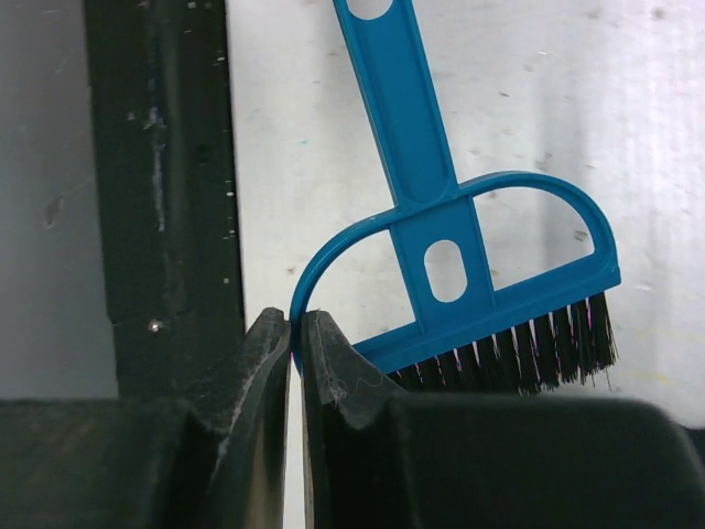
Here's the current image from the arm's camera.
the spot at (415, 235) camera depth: 144 millimeters
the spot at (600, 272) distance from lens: 158 millimeters
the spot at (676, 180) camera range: 211 millimeters
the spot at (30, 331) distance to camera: 417 millimeters
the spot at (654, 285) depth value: 218 millimeters
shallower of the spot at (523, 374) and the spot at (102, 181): the spot at (523, 374)
